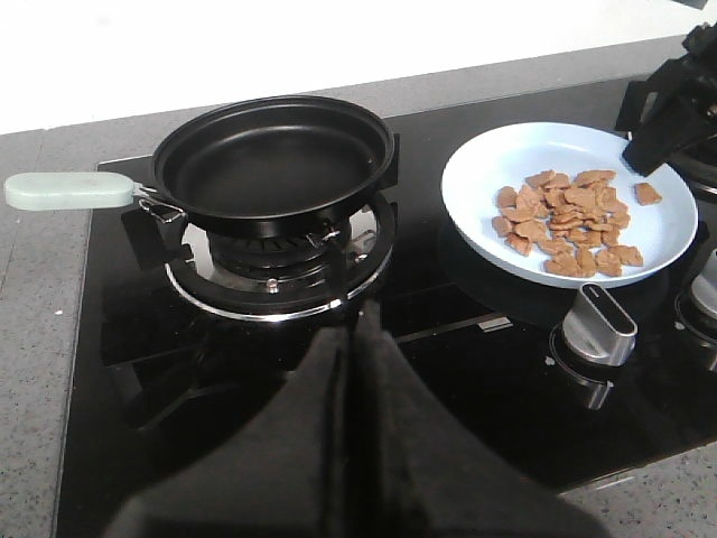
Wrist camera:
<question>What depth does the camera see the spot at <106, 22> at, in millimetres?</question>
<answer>552 mm</answer>
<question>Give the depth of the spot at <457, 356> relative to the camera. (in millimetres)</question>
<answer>348 mm</answer>
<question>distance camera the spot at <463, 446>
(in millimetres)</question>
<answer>74 mm</answer>
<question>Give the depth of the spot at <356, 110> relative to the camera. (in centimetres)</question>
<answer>41.7 cm</answer>
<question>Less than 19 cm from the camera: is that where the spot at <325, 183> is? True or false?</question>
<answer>false</answer>
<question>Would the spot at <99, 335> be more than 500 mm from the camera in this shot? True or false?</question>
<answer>false</answer>
